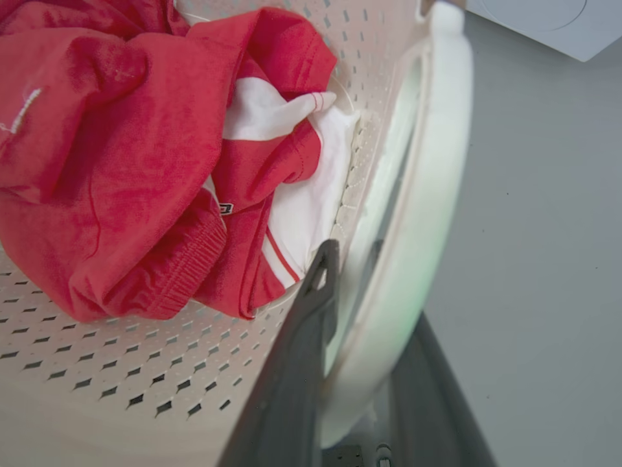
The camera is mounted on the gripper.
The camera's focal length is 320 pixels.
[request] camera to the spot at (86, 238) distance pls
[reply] approximately 7.3 inches
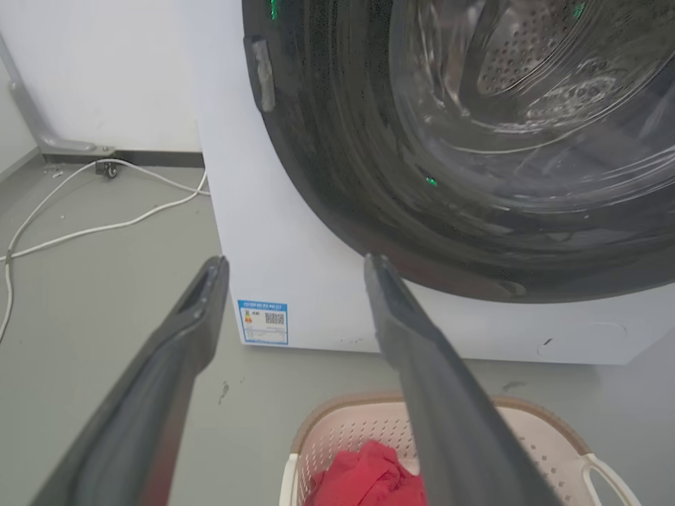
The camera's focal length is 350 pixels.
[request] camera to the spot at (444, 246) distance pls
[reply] approximately 13.5 inches
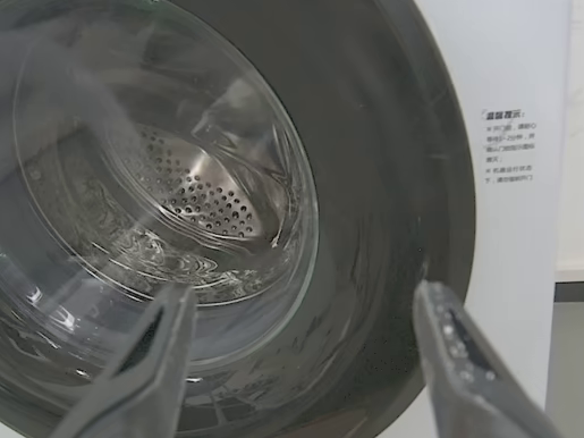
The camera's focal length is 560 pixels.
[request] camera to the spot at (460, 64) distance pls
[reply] approximately 12.8 inches
